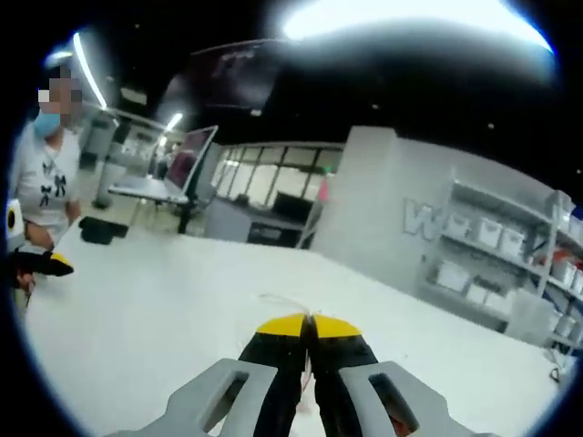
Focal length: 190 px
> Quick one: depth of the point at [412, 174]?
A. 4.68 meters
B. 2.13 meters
B. 2.13 meters
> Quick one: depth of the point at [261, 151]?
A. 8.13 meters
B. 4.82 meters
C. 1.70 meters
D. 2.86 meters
B. 4.82 meters
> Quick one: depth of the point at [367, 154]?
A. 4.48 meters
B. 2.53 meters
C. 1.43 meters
B. 2.53 meters
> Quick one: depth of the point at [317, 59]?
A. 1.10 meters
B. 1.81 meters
B. 1.81 meters
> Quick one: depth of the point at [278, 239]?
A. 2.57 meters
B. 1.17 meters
A. 2.57 meters
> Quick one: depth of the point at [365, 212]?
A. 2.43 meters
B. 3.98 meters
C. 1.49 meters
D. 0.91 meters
A. 2.43 meters
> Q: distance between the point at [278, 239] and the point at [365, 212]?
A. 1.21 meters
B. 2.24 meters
A. 1.21 meters
